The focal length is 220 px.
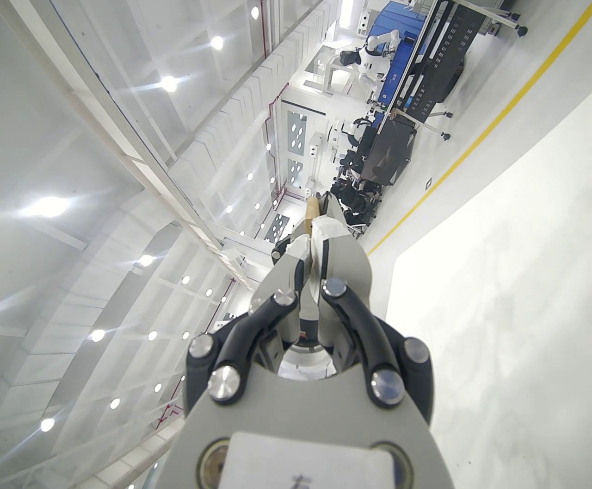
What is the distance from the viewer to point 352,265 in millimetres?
115

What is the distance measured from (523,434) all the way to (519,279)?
175mm

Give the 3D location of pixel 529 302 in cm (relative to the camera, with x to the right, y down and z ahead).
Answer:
(27.7, 8.8, 25.0)

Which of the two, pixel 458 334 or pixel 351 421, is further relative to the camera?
pixel 458 334

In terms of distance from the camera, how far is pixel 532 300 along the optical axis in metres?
0.247

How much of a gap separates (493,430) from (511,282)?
0.595 ft

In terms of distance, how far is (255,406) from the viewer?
66 mm

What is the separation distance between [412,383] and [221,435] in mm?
64

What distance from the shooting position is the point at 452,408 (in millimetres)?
300

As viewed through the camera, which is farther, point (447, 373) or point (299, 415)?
point (447, 373)

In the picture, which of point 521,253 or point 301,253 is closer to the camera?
point 301,253

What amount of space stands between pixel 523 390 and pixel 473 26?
288.4 cm

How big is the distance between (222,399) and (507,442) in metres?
0.334

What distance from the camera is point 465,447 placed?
25.0 cm

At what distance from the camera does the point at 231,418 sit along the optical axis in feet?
0.204

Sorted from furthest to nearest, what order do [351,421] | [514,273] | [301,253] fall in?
[514,273]
[301,253]
[351,421]

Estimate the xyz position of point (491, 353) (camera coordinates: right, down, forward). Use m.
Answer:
(0.253, 0.162, 0.274)

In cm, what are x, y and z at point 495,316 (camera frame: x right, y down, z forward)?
(26.9, 11.9, 29.1)

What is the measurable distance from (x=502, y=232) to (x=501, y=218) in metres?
0.027

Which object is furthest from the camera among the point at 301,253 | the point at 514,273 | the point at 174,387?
the point at 174,387

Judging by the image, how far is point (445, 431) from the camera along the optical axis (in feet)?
0.962

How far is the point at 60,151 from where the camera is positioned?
8.453 feet

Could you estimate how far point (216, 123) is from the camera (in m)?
4.284
